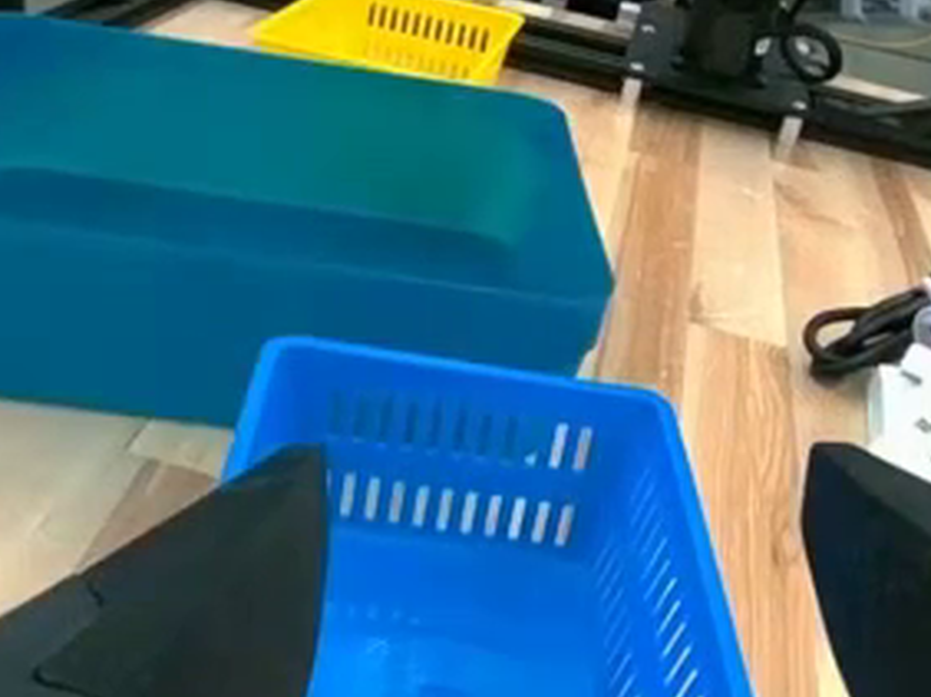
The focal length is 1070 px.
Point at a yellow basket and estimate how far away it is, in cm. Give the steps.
Pixel: (364, 21)
Endpoints: (286, 8), (507, 47)
Size in the image = sqrt((507 - 286)^2 + (47 - 8)^2) = 224 px
Physical size ≈ 13.0 cm
Depth = focal length * physical size / size in the image = 1070 * 13.0 / 224 = 62.1 cm
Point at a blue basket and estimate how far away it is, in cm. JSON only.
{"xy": [94, 203], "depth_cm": 46.1}
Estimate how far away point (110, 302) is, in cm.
32.0
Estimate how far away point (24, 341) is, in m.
0.33
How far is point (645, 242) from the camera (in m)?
0.53
